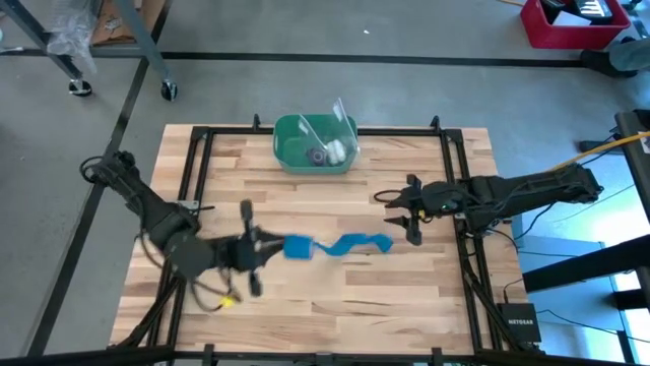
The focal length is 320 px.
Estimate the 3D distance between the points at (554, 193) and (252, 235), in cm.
72.3
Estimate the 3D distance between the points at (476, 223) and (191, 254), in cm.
75.5
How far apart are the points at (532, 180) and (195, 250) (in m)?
0.701
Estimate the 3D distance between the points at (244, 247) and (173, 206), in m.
0.463
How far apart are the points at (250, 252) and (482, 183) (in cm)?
51.8
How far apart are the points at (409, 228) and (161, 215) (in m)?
0.541
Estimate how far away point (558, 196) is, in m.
0.780
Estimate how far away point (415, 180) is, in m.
0.845
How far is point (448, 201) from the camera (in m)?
0.689
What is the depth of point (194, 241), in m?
0.514
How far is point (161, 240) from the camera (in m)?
0.569
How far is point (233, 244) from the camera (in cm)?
54.5
